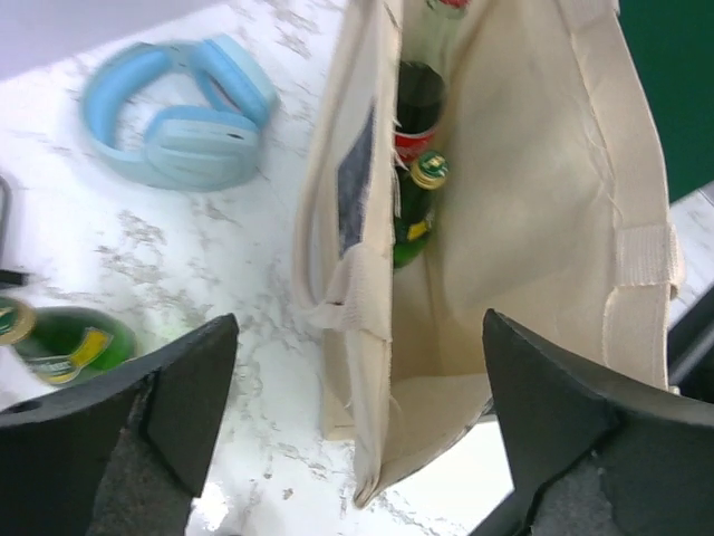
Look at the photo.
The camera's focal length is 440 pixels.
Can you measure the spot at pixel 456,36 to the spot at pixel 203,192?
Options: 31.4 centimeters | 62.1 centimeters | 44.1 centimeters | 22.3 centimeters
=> 31.4 centimeters
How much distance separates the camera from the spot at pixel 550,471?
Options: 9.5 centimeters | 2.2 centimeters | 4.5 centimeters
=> 9.5 centimeters
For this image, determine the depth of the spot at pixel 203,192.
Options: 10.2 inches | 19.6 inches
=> 19.6 inches
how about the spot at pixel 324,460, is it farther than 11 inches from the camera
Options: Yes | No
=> Yes
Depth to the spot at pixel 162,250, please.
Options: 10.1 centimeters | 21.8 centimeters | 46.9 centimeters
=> 46.9 centimeters
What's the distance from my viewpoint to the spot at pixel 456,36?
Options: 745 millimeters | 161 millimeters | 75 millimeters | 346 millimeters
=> 346 millimeters
